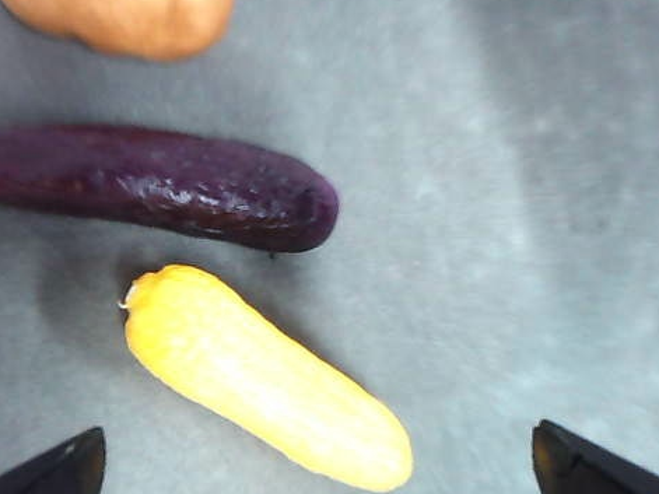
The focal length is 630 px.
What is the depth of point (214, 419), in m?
0.26
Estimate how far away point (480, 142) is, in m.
0.36
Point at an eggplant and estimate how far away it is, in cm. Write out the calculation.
Position in the image: (206, 188)
Opposite edges: (100, 217), (114, 126)
Size in the image = √((114 - 100)² + (217 - 126)²) = 92 px
Actual size ≈ 3.6 cm
Depth = focal length · actual size / size in the image = 630 · 3.6 / 92 = 24.7 cm
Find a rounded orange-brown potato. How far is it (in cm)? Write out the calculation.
Position in the image: (160, 20)
Opposite edges: (21, 19), (228, 19)
Size in the image = 228 - 21 = 207 px
Actual size ≈ 8.2 cm
Depth = focal length · actual size / size in the image = 630 · 8.2 / 207 = 25.0 cm
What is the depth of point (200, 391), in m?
0.23
